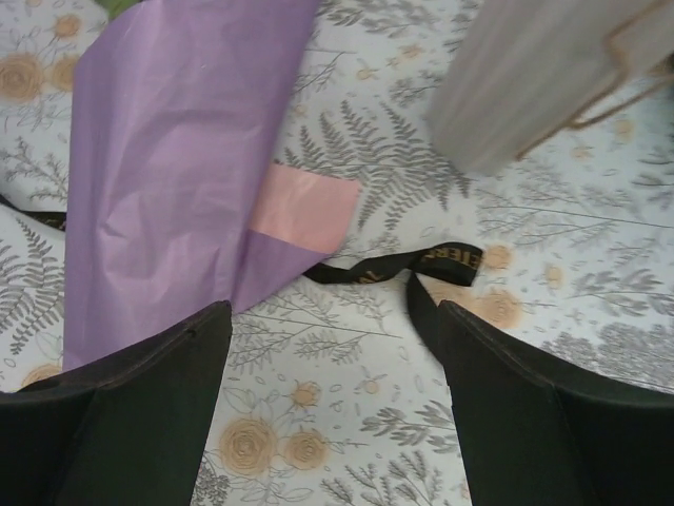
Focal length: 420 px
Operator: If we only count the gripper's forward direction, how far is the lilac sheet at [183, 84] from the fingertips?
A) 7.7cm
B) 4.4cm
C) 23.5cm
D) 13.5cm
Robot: D
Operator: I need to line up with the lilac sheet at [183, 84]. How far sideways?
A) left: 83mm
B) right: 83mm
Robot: A
